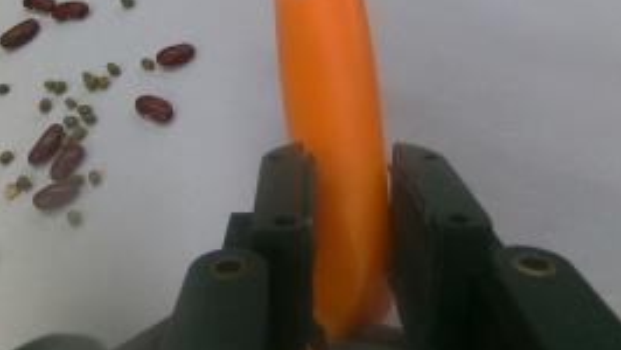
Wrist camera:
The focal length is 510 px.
### If I'm looking through this camera, how far away is point (463, 299)?
A: 76 millimetres B: 48 millimetres
A: 76 millimetres

### If I'm looking through this camera, how far away is point (131, 129)?
A: 110 millimetres B: 187 millimetres C: 65 millimetres
B: 187 millimetres

### If I'm looking through this camera, how far away is point (360, 337)?
A: 17 millimetres B: 92 millimetres C: 30 millimetres D: 52 millimetres
B: 92 millimetres

### If I'm looking through this camera, how far away is point (222, 164)?
A: 274 millimetres B: 424 millimetres C: 176 millimetres
C: 176 millimetres

